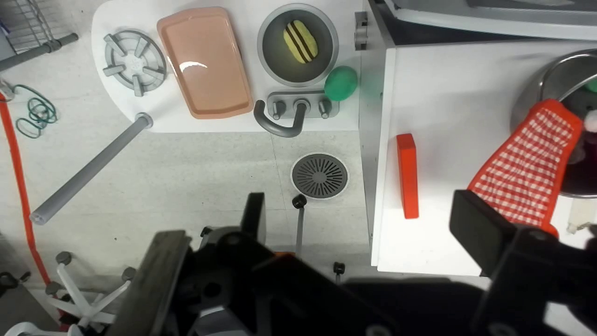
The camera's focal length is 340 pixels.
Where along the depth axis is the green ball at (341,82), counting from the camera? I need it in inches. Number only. 26.1
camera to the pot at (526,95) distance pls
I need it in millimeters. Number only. 306
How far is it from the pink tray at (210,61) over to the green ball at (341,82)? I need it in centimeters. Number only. 27.4
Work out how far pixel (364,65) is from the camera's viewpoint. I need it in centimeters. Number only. 56.6
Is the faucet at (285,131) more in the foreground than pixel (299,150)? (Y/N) Y
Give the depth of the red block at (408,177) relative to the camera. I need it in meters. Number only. 0.344
